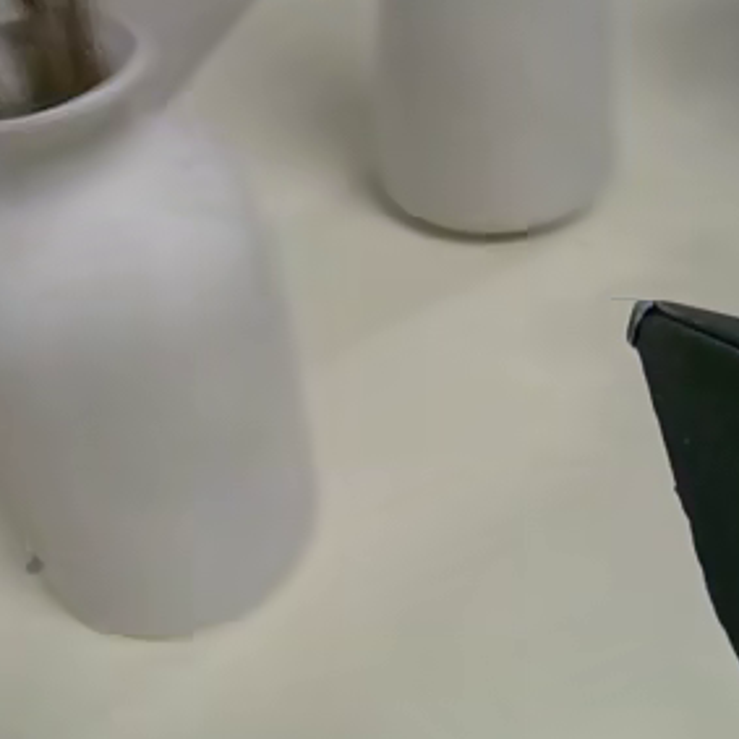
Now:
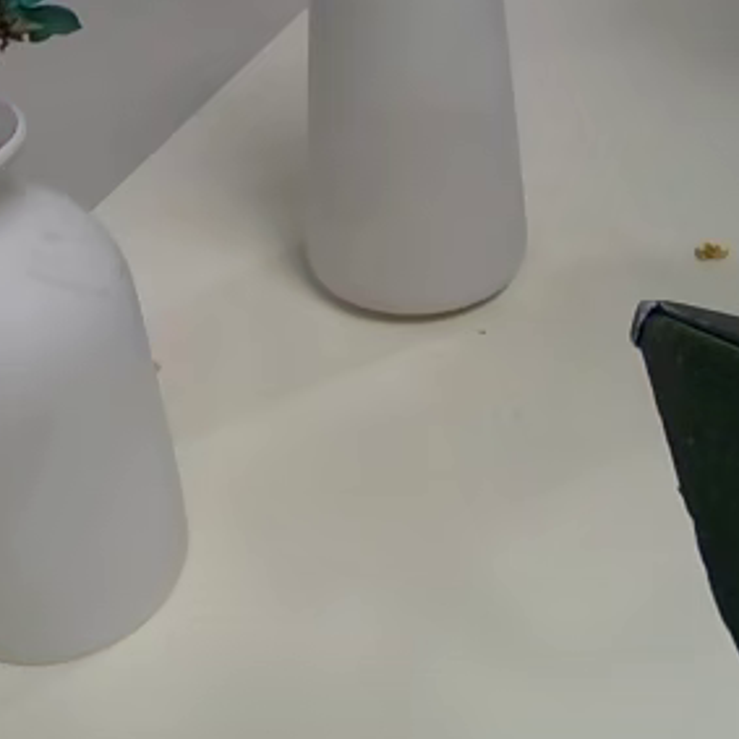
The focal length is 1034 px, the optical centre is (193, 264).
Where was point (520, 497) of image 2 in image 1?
hidden
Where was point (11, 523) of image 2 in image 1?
[138, 490]
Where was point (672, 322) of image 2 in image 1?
on the gripper
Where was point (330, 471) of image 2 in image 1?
[443, 405]
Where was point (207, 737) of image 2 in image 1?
[367, 703]
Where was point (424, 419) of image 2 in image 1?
[534, 342]
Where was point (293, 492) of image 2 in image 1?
[407, 430]
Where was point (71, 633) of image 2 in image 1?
[199, 602]
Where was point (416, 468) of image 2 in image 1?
[536, 395]
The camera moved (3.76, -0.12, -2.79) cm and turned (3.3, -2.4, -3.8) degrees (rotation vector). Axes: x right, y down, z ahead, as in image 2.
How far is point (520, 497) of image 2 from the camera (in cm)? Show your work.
In image 1: hidden, so can't triangulate
Depth by eye ≈ 29.2 cm
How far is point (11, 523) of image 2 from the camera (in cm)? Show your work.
In image 1: (138, 490)
Lens distortion: small
With the camera's turn undone = (138, 490) rotated by (-3.3, 2.4, 3.8) degrees = (164, 550)
Disparity in x = 164 − 11 = 153 px
Pixels from centre = 164 − 193 = -29 px
Depth = (focal length × move right − pixels from centre × move ahead) ÷ disparity = (1034 × 3.76 − (-29) × (-2.79)) ÷ 153 = (3887.84 − 80.91) ÷ 153 = 3806.93 ÷ 153 = 24.9 cm
